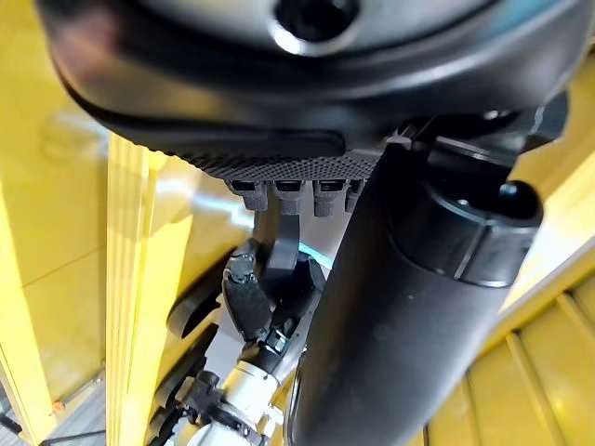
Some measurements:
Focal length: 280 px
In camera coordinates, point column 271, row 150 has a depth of 66 mm.
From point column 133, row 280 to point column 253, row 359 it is 254 mm.
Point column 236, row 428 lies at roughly 235 mm from the camera.
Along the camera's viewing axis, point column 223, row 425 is 233 mm out.
